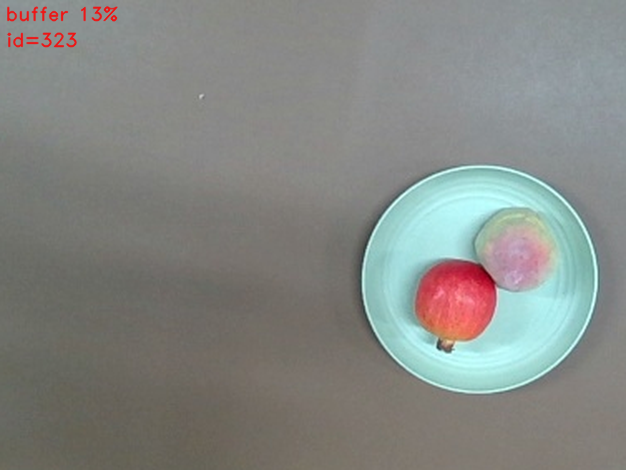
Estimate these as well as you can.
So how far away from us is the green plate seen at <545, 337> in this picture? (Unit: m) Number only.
0.613
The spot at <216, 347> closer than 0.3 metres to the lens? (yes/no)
No
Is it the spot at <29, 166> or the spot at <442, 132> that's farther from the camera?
spot at <29, 166>
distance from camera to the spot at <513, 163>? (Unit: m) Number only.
0.610
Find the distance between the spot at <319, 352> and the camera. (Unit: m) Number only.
0.679
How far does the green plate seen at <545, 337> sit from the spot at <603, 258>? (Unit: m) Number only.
0.097
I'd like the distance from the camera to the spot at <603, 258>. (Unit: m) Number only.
0.602
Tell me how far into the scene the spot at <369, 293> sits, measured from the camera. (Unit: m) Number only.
0.639
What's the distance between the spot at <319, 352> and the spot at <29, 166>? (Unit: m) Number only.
0.366
